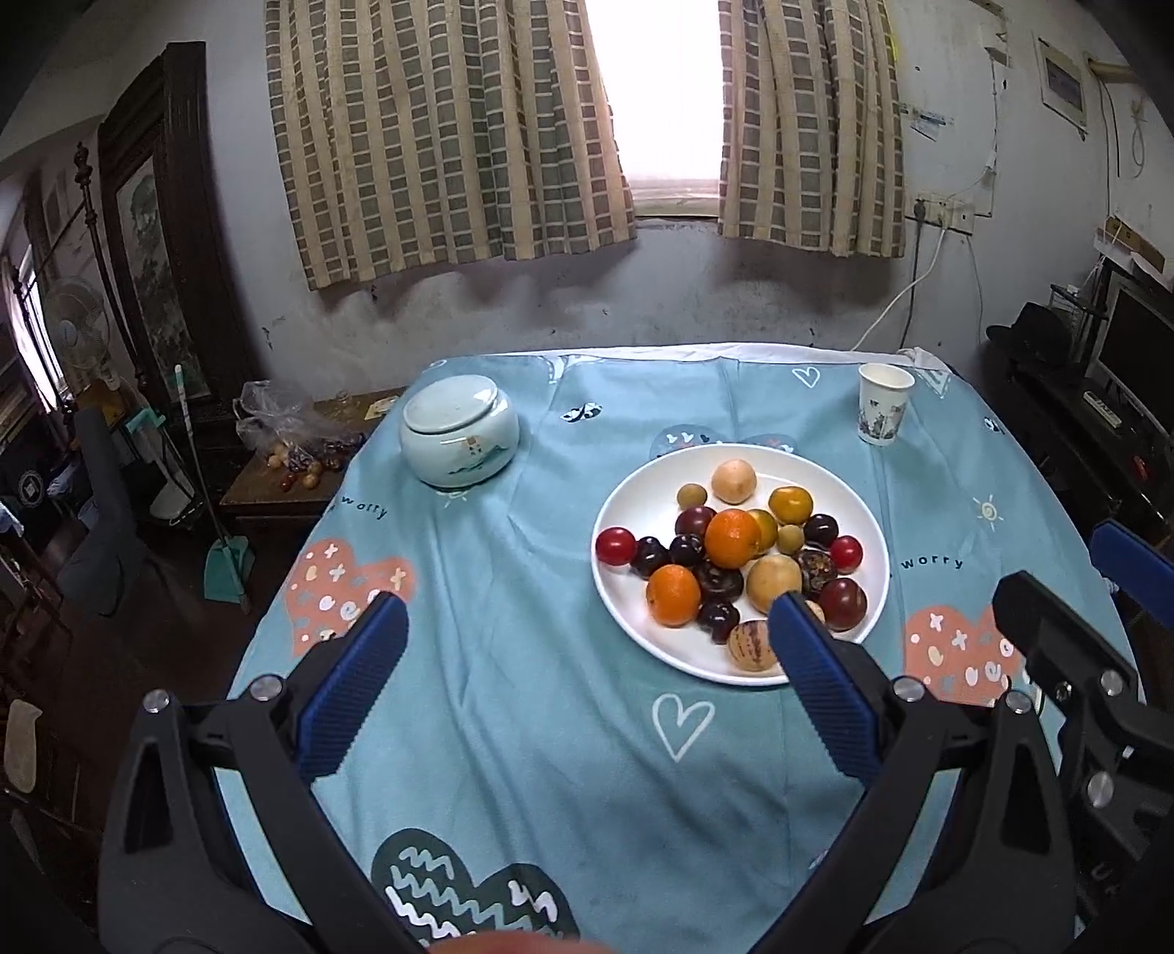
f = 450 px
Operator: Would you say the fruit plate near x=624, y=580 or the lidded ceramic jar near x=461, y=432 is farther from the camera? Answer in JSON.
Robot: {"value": "lidded ceramic jar"}
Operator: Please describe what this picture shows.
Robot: The picture shows a room with a table covered by a blue patterned cloth, on which stand a white plate of assorted fruit, a lidded ceramic jar and a paper cup, with a gripper in the foreground and a curtained window behind.
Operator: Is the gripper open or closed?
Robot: The gripper is open.
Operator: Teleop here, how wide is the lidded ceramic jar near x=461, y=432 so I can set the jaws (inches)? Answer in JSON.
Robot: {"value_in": 5.0}
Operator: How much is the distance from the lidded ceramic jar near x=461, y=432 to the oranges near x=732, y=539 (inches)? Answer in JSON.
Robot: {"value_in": 11.0}
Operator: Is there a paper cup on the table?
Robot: Yes, there is.
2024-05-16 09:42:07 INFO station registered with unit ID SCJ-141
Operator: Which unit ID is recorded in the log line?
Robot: The recorded unit ID is SCJ-141.
